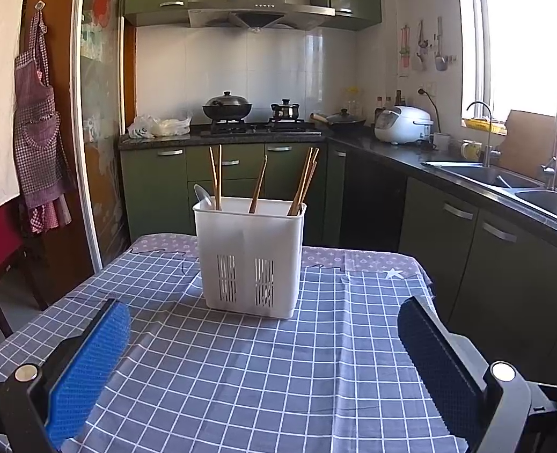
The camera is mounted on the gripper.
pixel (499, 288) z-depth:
0.75 metres
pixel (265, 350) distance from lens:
0.40 metres
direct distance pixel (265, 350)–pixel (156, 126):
1.90 metres
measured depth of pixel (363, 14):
1.90 metres
